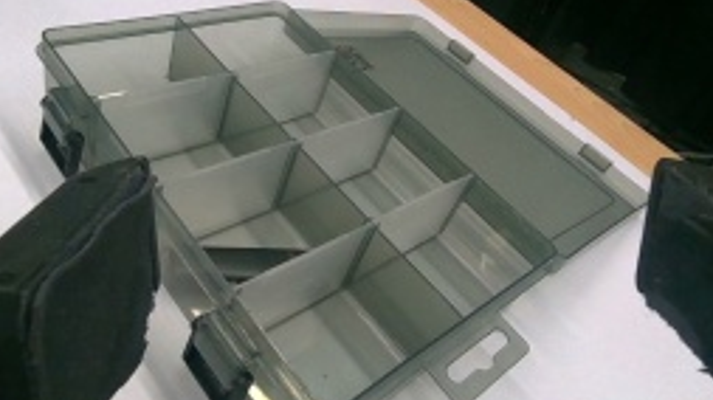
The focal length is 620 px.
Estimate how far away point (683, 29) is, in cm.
169.2
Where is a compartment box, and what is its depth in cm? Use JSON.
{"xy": [381, 195], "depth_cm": 30.5}
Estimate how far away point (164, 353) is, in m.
0.212
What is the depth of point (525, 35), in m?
1.612
